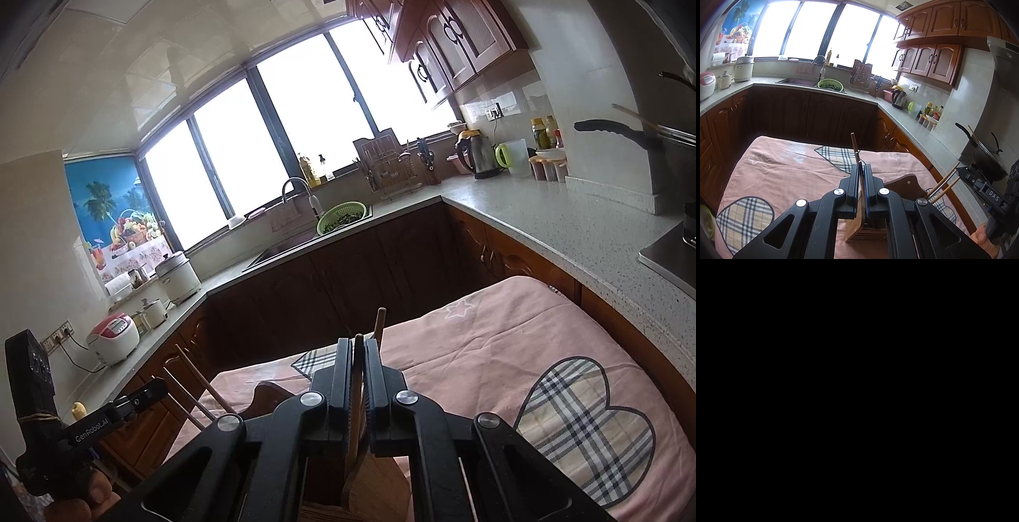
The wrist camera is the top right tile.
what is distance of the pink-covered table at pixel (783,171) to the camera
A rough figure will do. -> Depth: 31cm.
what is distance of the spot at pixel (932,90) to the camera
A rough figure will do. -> Depth: 124cm.
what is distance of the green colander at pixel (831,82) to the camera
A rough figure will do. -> Depth: 141cm.
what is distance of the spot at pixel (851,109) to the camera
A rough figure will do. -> Depth: 126cm.
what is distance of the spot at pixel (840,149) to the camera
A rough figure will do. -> Depth: 49cm.
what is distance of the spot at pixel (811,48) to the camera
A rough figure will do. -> Depth: 138cm.
